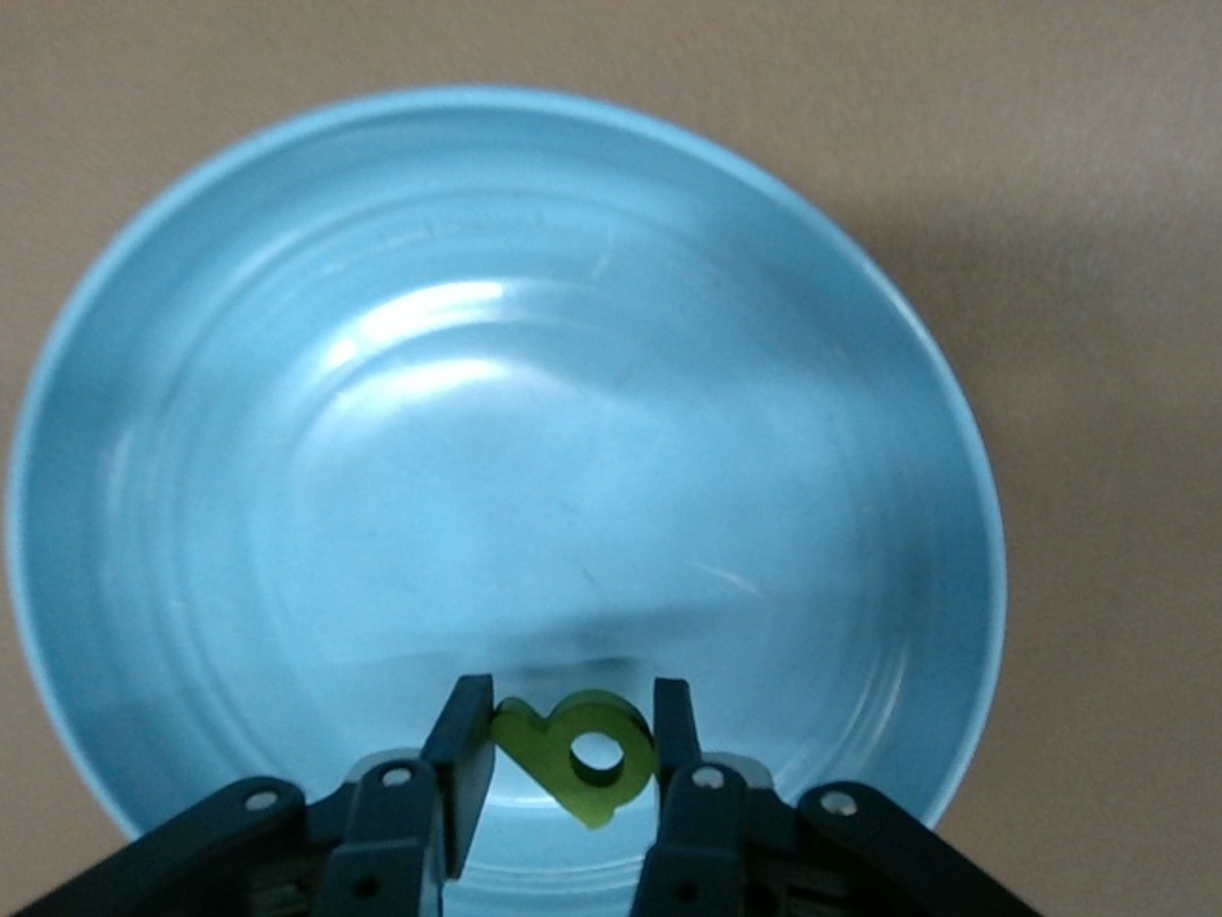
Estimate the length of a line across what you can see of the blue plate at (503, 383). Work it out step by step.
Physical size ~ 18.5 cm
Opposite edges: (13, 464), (983, 450)
Apparent size = sqrt((983 - 13)**2 + (464 - 450)**2) = 970 px
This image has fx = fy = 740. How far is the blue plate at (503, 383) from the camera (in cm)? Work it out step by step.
Depth = focal length * physical size / apparent size = 740 * 18.5 / 970 = 14.1 cm
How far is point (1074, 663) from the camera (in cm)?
16.8
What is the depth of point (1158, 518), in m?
0.159
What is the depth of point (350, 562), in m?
0.167
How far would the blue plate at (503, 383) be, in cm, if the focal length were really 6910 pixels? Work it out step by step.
Depth = focal length * physical size / apparent size = 6910 * 18.5 / 970 = 131.8 cm
